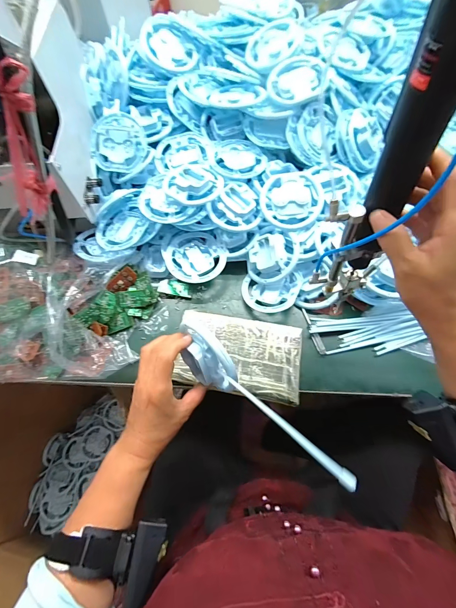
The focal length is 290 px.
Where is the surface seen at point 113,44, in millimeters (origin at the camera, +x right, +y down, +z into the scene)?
(-251, -569, 628)

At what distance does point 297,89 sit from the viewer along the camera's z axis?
505 mm

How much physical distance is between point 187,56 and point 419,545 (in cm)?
78.2

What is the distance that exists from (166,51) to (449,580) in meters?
0.80

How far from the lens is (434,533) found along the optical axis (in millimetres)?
614

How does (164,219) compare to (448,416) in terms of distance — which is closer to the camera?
(448,416)

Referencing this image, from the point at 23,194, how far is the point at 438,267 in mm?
408

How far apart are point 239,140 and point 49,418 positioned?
1.00 m

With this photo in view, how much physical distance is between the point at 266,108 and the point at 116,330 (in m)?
0.48

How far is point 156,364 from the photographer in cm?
32.1

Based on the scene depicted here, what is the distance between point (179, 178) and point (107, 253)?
0.594ft

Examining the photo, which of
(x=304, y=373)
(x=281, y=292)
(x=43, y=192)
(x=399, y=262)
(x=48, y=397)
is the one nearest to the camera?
(x=399, y=262)

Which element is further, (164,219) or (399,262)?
(164,219)

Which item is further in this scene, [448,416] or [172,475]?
[172,475]

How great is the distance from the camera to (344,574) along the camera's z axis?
0.693 ft

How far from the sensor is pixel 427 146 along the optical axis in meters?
0.22

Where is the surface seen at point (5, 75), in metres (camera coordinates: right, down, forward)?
(-0.186, -0.191, 0.239)

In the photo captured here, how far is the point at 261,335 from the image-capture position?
18.56 inches

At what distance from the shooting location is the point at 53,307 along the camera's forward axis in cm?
43.3

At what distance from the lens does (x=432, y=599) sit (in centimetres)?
19.1

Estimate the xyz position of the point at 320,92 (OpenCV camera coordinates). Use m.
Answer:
(0.160, -0.367, 0.498)

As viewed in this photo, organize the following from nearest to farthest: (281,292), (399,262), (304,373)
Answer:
(399,262) → (304,373) → (281,292)

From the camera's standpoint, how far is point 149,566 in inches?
11.08
